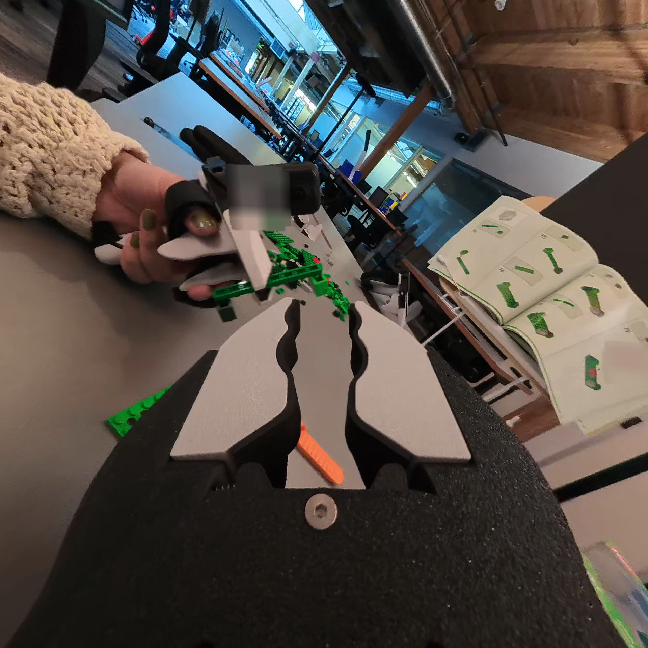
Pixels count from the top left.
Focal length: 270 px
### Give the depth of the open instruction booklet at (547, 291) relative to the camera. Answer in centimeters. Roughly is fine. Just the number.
42

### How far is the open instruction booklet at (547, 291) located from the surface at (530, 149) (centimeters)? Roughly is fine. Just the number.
534

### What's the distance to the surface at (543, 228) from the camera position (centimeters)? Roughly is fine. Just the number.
44

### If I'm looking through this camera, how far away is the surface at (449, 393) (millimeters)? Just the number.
78

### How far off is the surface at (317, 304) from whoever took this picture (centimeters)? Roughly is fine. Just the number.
44

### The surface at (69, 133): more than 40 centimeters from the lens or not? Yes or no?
No

